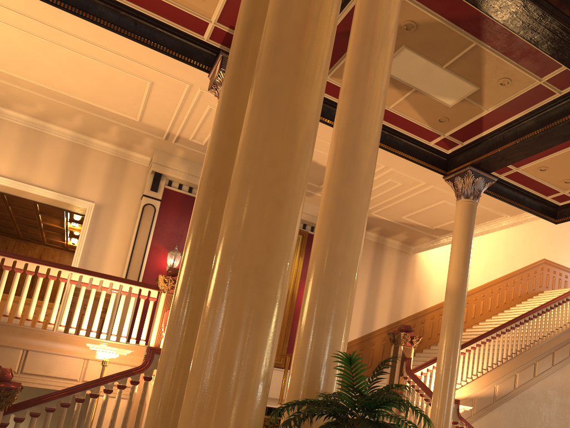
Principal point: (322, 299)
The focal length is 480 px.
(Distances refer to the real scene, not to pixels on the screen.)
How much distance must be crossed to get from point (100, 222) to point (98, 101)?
253 cm

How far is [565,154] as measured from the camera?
7863 mm

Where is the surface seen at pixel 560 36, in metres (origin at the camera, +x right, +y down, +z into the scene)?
(2.47, -2.78, 5.11)

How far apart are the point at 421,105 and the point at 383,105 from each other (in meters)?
4.11

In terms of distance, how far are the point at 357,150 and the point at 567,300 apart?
31.5 feet

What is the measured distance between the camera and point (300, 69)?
219 cm

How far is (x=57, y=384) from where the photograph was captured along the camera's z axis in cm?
633

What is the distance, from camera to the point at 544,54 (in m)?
5.82

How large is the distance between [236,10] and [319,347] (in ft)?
16.0

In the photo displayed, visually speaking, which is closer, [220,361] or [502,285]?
[220,361]

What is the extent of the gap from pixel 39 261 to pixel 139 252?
12.8ft

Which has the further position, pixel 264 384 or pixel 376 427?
pixel 376 427

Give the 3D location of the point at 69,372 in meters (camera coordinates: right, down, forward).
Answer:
(-3.34, 0.95, 6.40)

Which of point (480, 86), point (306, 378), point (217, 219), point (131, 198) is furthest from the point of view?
point (131, 198)

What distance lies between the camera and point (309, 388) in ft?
9.91

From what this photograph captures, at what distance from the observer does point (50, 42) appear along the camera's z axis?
7.21 m

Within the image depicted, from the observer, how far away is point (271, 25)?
2261 millimetres

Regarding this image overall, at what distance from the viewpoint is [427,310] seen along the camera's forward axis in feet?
46.3

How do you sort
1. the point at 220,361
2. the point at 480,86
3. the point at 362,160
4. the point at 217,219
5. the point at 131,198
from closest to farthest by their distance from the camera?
the point at 220,361
the point at 217,219
the point at 362,160
the point at 480,86
the point at 131,198

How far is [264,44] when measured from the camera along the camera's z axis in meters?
2.27

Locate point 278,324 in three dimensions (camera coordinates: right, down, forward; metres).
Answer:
(-0.19, 0.10, 2.09)

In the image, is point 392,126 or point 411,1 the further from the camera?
point 392,126

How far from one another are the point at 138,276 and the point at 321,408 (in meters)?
8.81
